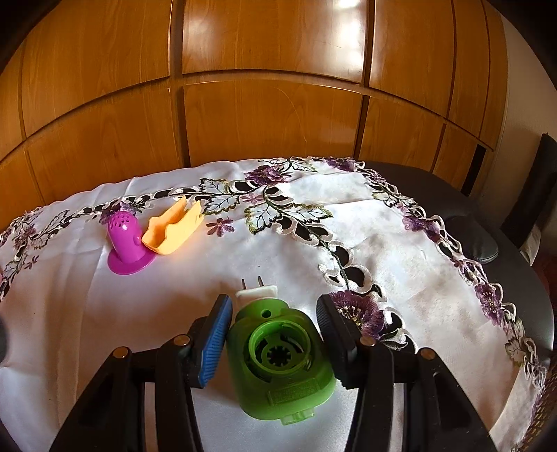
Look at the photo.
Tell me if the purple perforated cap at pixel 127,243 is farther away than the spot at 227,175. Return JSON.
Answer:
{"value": false}
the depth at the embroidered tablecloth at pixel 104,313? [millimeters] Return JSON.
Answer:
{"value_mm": 120}
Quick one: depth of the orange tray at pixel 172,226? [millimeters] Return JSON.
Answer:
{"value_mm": 166}
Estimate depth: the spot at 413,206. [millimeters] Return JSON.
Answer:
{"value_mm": 271}
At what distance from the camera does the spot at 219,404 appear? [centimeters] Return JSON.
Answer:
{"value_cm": 9.1}
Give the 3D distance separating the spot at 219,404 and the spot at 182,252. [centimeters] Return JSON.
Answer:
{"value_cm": 12.9}
